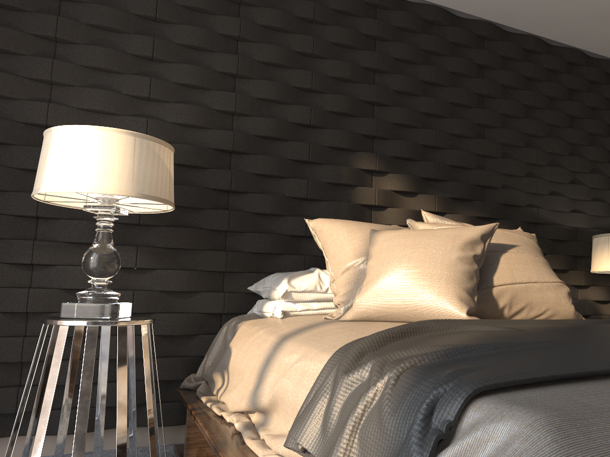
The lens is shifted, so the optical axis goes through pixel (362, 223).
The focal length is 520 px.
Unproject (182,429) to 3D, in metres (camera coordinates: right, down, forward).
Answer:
(-0.84, 0.96, 2.44)

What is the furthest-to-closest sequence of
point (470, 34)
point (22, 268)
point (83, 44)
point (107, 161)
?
point (470, 34) → point (83, 44) → point (22, 268) → point (107, 161)

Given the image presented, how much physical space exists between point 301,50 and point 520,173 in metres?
1.60

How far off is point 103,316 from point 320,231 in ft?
3.00

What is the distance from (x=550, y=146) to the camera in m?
3.56

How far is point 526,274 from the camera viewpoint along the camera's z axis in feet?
6.54

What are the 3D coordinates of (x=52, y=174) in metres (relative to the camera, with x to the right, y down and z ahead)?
(-1.00, -0.16, 1.70)

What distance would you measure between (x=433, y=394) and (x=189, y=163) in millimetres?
1962

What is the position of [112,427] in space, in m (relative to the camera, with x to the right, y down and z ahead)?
(-1.09, 0.89, 2.27)

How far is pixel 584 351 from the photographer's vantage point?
40.8 inches

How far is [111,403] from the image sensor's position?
2.25 m

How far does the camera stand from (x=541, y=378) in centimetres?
86

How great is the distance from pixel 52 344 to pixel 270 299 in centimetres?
89

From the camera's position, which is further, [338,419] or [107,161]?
[107,161]

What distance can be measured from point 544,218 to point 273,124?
189cm

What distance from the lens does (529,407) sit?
2.46ft

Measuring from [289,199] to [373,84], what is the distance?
869 mm

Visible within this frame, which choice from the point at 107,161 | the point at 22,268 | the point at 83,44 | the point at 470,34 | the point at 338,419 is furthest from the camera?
the point at 470,34

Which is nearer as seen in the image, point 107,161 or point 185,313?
point 107,161

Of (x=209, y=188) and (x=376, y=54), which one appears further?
(x=376, y=54)

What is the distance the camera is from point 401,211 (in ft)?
9.79

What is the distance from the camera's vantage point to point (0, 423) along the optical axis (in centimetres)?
210

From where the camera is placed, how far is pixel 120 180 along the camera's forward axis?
1.72 m
